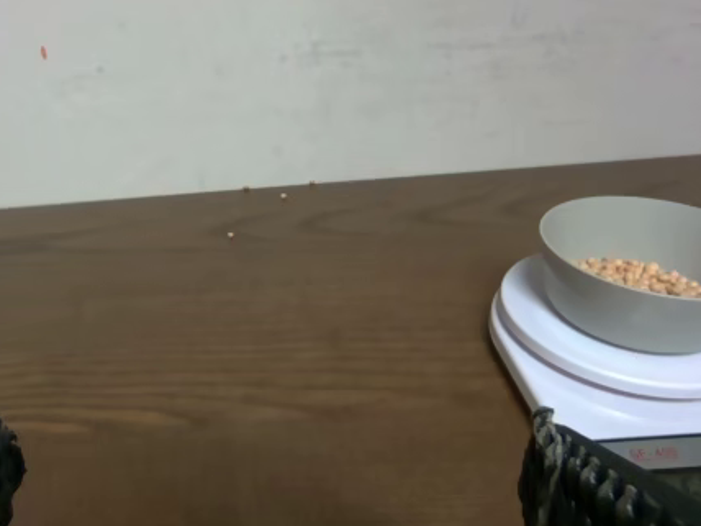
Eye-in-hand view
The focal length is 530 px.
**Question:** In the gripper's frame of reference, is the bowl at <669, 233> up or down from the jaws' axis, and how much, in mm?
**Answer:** Down by 57 mm

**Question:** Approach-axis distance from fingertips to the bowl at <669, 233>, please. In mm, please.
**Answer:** 242 mm

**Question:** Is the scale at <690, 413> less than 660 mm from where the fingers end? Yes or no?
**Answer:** Yes

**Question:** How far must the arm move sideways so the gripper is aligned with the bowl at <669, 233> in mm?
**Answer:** Right by 252 mm

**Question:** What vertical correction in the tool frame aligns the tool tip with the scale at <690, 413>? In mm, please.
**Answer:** Down by 115 mm

